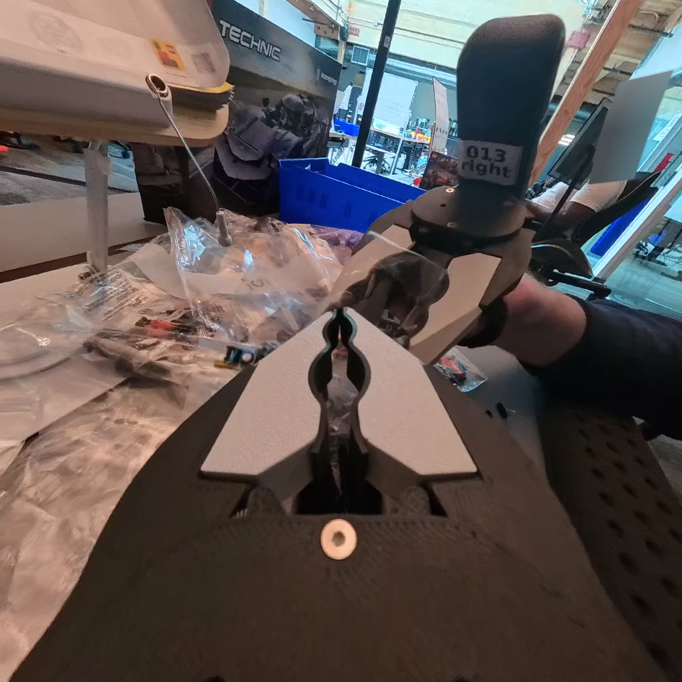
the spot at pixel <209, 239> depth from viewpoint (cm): 33
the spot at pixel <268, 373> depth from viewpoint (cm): 9
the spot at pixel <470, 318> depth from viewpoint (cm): 15
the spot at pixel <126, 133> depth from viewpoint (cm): 17
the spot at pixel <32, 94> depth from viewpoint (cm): 13
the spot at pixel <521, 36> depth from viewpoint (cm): 12
